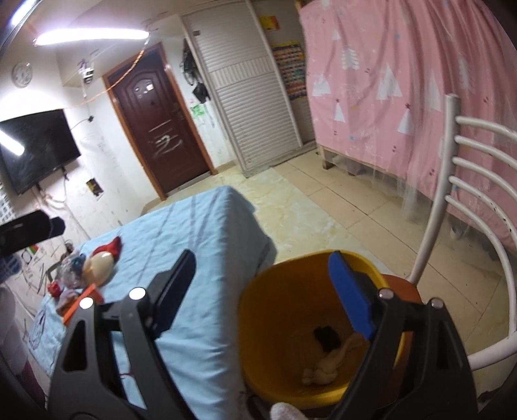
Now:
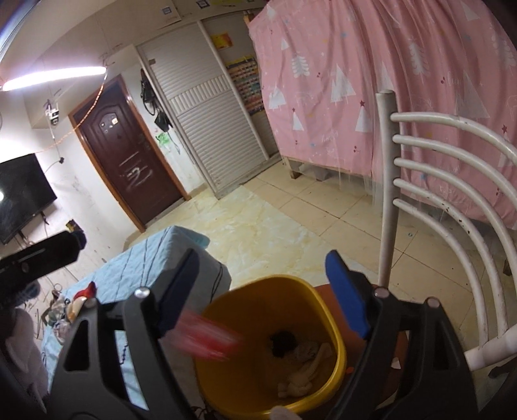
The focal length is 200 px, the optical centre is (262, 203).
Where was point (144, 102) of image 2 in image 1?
[184, 71]
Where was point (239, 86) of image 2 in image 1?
[282, 69]
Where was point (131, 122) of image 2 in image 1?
[167, 90]
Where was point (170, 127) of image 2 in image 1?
[207, 99]
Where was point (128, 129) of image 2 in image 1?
[162, 96]
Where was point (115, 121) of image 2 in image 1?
[150, 87]
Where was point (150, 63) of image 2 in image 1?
[194, 34]
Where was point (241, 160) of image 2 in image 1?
[275, 142]
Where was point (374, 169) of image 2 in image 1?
[410, 172]
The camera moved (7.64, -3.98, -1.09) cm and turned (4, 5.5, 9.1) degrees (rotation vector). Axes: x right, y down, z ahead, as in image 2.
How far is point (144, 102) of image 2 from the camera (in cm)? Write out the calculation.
In image 1: (184, 71)
Lens distortion: too large to triangulate
Depth ≈ 158.5 cm
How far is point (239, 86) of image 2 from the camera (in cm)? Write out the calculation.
In image 1: (282, 69)
Lens distortion: too large to triangulate
Depth ≈ 193.9 cm
